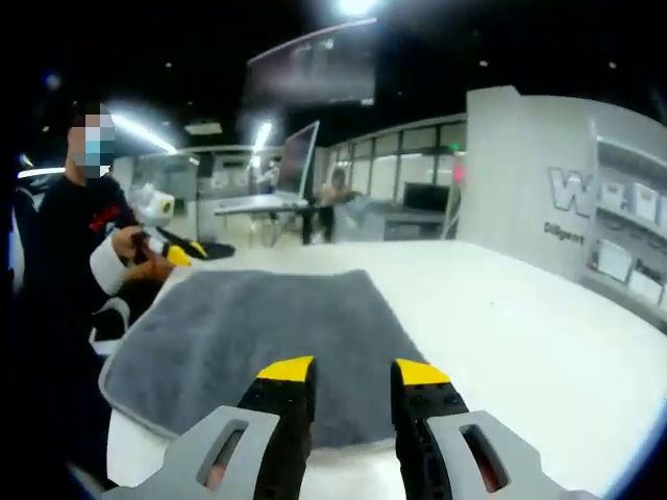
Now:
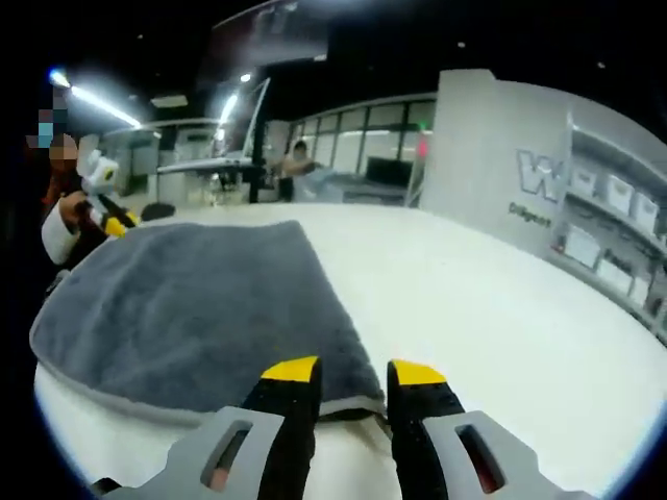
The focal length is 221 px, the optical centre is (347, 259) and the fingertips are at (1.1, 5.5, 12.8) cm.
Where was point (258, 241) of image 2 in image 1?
[332, 291]
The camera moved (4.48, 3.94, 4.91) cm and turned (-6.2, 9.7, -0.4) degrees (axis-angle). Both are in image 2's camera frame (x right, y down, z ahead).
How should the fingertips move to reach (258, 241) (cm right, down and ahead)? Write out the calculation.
Same point in image 1: (332, 291)
Lens distortion: too large to triangulate
Depth by eye ≈ 29.6 cm
Right of the camera ≈ -12.6 cm
Down from the camera ≈ -2.6 cm
Offset = (right, down, depth) − fingertips = (-12.6, -2.6, 29.6) − (1.1, 5.5, 12.8) = (-13.7, -8.1, 16.8) cm
Is that point where the fingertips would close? no
